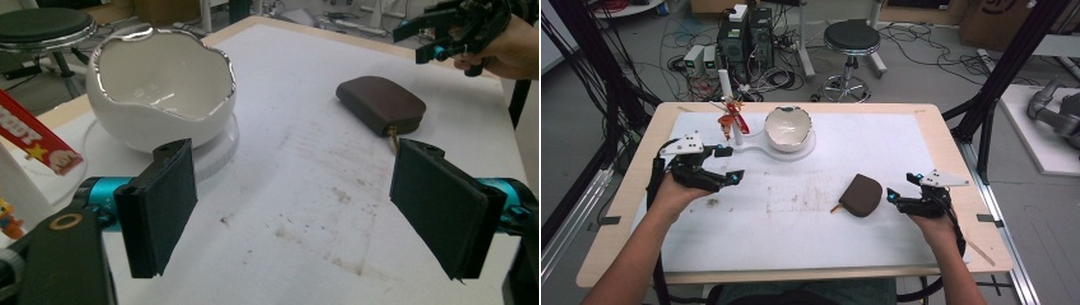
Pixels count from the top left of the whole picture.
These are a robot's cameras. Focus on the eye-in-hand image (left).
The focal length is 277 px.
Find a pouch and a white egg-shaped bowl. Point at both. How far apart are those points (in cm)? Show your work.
Pouch: pixel (380, 103), depth: about 35.5 cm
White egg-shaped bowl: pixel (162, 81), depth: about 31.0 cm
Offset across the image: about 26.5 cm
Depth offset = 35.5 - 31.0 = 4.5 cm
Total distance = sqrt(offset across the image^2 + depth offset^2) = sqrt(26.5^2 + 4.5^2) = 26.9 cm
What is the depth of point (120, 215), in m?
0.07
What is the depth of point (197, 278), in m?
0.20
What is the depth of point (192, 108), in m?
0.32
